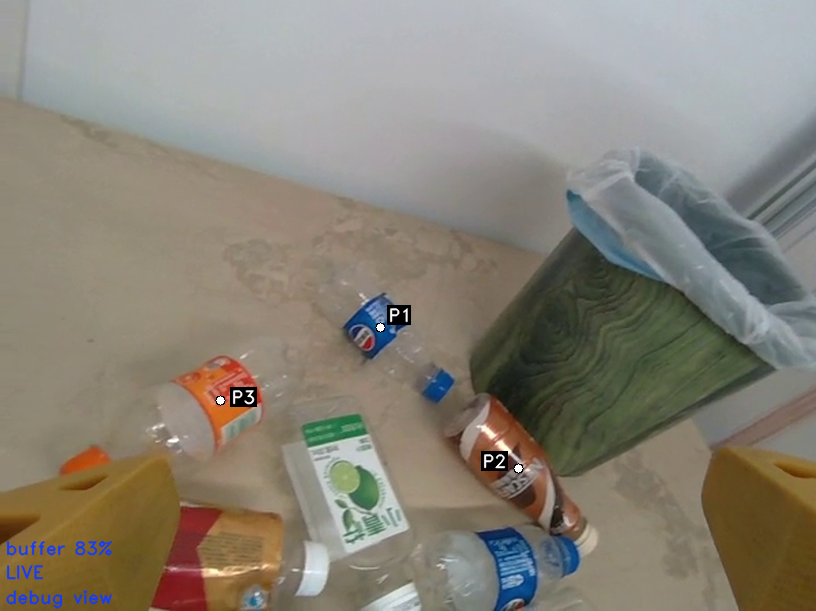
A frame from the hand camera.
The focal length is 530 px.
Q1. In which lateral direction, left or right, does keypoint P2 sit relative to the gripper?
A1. right

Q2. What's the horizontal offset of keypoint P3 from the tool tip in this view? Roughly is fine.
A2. left by 14cm

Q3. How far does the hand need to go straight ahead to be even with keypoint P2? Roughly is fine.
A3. 27cm

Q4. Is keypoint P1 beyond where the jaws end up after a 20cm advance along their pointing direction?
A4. yes

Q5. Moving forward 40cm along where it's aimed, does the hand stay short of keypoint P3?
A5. no

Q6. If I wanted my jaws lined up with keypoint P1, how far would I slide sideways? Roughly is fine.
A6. left by 5cm

